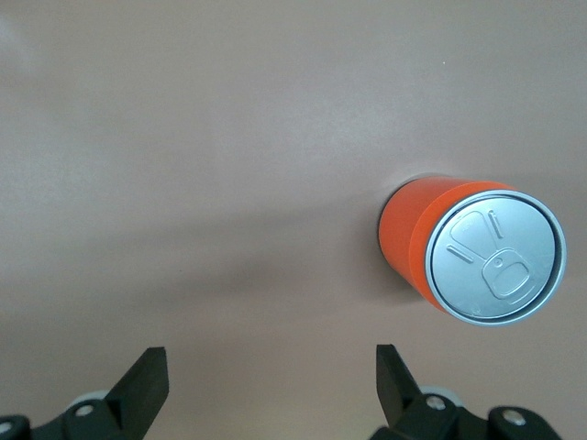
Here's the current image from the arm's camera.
What's the camera depth reading for the can seen at (477,258)? Tell me briefly.
Somewhere near 41.5 centimeters.
Is pixel (326,121) less than 100 centimeters away from where the picture was taken? (Y/N)
Y
Pixel (493,135) closer than pixel (502,284)? (Y/N)
N
Tell me whether pixel (128,203) is closer to the camera than pixel (461,198). (Y/N)
N
Is pixel (453,192) located more distant from the camera compared to pixel (347,175)? (Y/N)
N
Please determine how far apart the can seen at (477,258) and pixel (502,284) are. Answer in a sentence.
My estimate is 4.6 centimeters.
